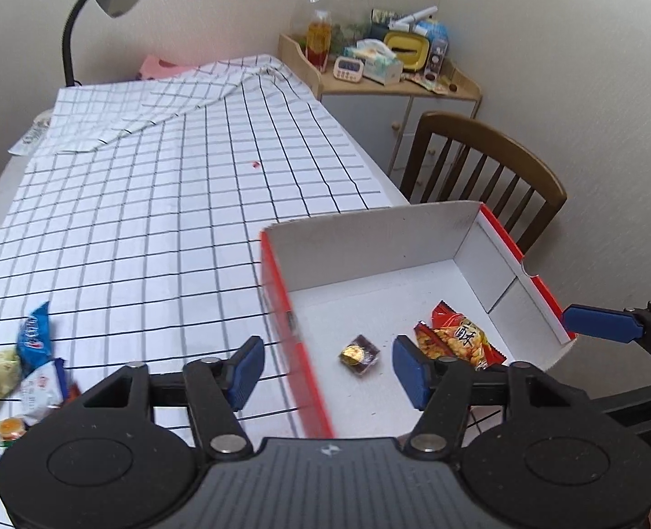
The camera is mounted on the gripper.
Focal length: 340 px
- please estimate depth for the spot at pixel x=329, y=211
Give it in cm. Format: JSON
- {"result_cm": 50.9}
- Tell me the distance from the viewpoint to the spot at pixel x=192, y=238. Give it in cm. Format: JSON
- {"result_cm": 43.9}
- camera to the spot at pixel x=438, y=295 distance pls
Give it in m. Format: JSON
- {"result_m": 0.431}
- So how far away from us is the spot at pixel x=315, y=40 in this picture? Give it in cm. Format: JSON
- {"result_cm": 78.0}
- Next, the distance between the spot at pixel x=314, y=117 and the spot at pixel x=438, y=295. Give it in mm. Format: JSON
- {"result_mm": 496}
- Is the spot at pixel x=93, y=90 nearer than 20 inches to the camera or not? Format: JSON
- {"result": false}
